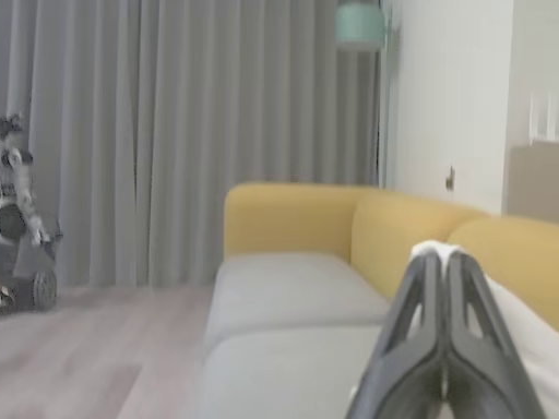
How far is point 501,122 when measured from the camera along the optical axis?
1.711 m

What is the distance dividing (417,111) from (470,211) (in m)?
1.230

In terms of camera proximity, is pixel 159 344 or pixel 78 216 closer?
pixel 159 344

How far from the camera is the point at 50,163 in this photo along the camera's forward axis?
11.684 feet

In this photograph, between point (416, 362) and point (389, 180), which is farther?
point (389, 180)

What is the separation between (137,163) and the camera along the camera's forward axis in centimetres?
358.9

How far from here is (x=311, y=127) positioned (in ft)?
11.888

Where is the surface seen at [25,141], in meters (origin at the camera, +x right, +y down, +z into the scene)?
(-1.341, -0.371, 3.412)

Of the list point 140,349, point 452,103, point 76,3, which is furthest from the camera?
point 76,3

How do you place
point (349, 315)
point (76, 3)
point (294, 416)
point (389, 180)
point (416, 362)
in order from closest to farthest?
1. point (416, 362)
2. point (294, 416)
3. point (349, 315)
4. point (389, 180)
5. point (76, 3)

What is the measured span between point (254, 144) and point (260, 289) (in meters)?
1.822

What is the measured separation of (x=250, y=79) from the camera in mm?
3587

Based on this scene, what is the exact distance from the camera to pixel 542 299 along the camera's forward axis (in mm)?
871

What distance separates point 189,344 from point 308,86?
1.885m

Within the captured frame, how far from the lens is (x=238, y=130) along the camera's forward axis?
360.7 cm

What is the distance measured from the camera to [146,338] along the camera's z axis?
2574 mm

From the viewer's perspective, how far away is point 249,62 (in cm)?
358.3

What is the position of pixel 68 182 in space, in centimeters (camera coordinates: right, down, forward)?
(-118.4, -15.2, 357.3)

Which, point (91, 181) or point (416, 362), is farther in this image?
point (91, 181)

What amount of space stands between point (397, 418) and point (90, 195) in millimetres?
3682

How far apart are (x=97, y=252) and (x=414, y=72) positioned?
216.7cm

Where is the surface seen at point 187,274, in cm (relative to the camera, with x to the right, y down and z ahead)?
(-55.1, 41.3, 365.5)

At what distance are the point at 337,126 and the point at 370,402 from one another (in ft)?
11.908
